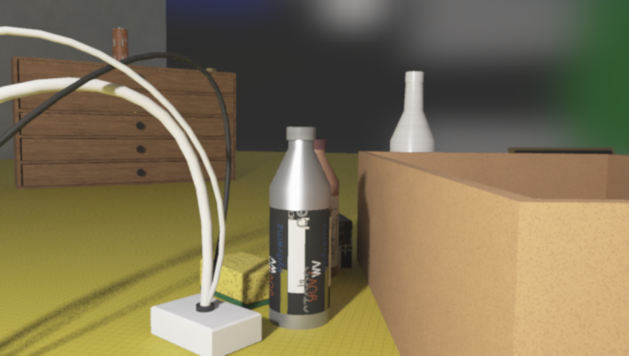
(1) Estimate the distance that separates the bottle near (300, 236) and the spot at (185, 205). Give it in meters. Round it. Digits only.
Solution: 0.94
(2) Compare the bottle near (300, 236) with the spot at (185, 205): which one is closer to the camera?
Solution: bottle near (300, 236)
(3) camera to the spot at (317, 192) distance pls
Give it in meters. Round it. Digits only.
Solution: 0.52
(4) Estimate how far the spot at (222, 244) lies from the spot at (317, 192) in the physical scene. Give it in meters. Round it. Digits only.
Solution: 0.11
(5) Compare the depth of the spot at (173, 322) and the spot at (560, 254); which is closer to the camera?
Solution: spot at (560, 254)
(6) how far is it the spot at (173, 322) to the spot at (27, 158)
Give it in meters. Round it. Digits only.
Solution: 1.49
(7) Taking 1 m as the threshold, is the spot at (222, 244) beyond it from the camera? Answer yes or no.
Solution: No
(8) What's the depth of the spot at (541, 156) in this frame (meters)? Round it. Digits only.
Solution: 0.81
